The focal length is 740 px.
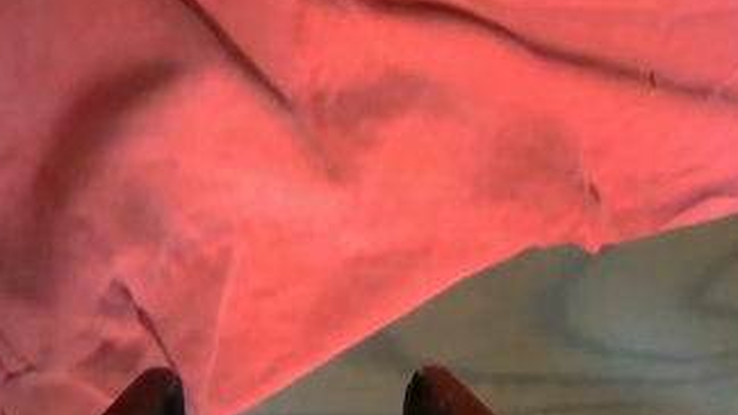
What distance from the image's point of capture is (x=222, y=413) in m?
0.241

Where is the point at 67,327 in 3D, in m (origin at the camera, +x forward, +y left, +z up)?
(0.177, 0.074, -0.029)

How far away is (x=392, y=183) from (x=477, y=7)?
70 mm

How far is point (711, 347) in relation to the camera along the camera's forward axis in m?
0.391

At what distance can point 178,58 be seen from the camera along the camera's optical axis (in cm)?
19.1

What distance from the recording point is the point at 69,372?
6.99 inches

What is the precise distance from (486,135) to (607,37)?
6.9 cm

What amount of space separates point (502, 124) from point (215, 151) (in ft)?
0.397

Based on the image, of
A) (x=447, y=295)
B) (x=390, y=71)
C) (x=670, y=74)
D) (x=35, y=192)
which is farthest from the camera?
(x=670, y=74)

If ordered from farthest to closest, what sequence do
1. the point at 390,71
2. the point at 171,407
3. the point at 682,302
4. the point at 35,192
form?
1. the point at 682,302
2. the point at 390,71
3. the point at 35,192
4. the point at 171,407

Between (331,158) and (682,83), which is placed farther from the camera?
(682,83)

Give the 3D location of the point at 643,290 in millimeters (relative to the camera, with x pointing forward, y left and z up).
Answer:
(351, -122, -36)

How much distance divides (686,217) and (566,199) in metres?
0.084

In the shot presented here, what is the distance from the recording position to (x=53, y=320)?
176 millimetres

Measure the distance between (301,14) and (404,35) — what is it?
3.9 centimetres

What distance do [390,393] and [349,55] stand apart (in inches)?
5.11

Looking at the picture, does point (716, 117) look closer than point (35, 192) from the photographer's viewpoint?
No

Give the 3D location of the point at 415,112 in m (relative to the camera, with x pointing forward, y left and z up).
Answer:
(0.254, -0.015, 0.033)

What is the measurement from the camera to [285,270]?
241mm

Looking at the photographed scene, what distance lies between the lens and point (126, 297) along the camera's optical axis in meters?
0.187

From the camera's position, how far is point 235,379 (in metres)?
0.239

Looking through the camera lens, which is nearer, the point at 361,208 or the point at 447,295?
the point at 361,208

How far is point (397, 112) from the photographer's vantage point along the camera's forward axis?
249 millimetres
